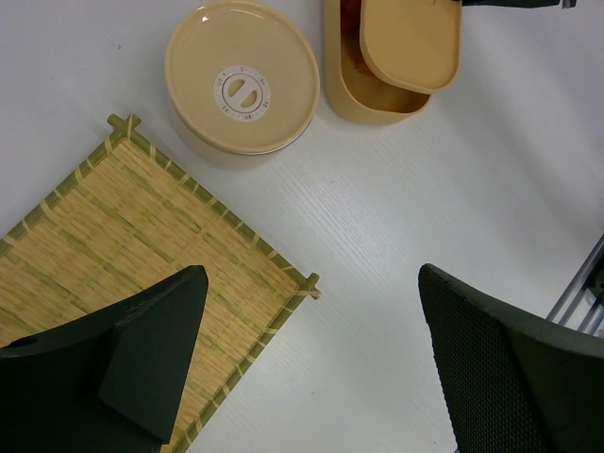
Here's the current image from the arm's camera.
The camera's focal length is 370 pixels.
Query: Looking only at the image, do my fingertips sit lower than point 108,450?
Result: No.
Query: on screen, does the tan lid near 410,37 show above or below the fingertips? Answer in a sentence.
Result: The tan lid near 410,37 appears above the fingertips in the picture.
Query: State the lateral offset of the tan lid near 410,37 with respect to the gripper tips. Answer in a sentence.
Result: The arm's lateral step to align the jaws with the tan lid near 410,37 is 86 millimeters right.
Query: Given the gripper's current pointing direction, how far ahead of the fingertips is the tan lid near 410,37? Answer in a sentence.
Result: Only counting the approach direction, the tan lid near 410,37 is forward of the fingertip plane by 251 millimeters.
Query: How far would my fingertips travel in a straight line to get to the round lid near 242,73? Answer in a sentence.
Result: The gap from the gripper tips to the round lid near 242,73 is around 191 millimeters.
